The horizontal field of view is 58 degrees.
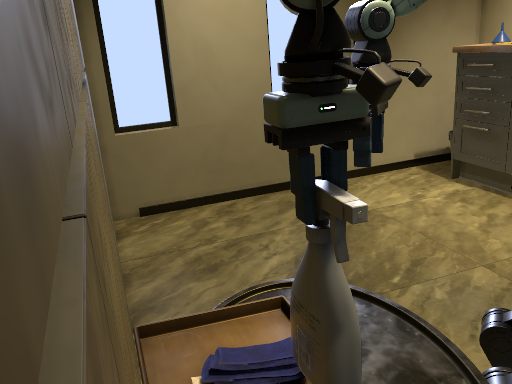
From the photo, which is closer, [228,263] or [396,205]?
[228,263]

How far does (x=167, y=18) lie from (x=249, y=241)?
142.4 cm

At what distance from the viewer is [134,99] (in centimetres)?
290.1

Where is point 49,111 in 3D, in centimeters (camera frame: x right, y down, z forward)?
(-5.1, -2.0, 11.2)

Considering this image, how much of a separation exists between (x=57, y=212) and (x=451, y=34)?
3.873 meters

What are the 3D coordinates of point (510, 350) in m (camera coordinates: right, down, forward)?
(0.521, 0.324, 0.936)

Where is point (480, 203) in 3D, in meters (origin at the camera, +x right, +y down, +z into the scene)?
(1.363, 0.070, 2.778)

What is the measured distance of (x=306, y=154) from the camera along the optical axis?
44.4cm

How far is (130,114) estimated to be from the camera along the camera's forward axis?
114.84 inches

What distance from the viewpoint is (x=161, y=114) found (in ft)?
9.784

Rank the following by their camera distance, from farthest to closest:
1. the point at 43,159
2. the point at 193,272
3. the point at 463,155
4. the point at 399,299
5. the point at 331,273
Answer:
the point at 463,155 → the point at 193,272 → the point at 399,299 → the point at 331,273 → the point at 43,159

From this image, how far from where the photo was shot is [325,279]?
1.560ft

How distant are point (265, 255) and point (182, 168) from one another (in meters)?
1.005

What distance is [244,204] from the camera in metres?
3.087

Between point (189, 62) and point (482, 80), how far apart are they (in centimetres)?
183.6

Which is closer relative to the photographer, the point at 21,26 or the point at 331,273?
the point at 21,26

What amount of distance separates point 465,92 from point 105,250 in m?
3.135

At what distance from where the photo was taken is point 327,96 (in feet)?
1.397

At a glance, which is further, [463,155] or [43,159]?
[463,155]

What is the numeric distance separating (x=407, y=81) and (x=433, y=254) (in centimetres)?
170.0

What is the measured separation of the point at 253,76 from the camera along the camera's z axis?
302.0cm

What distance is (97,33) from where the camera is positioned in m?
2.641

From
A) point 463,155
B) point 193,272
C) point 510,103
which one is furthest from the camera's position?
point 463,155
